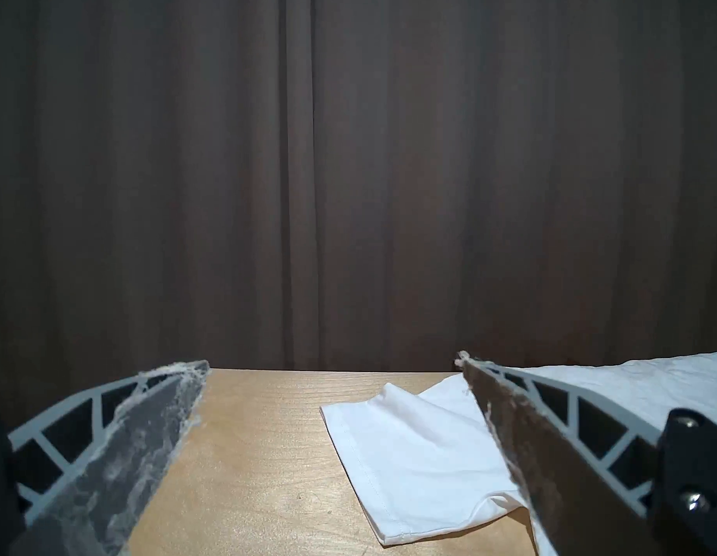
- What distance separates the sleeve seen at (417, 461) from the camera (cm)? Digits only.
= 32.9
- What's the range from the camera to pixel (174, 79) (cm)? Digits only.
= 85.6
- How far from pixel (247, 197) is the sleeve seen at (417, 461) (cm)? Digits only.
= 79.3
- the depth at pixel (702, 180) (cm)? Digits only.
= 95.7
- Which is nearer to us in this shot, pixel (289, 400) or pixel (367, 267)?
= pixel (289, 400)
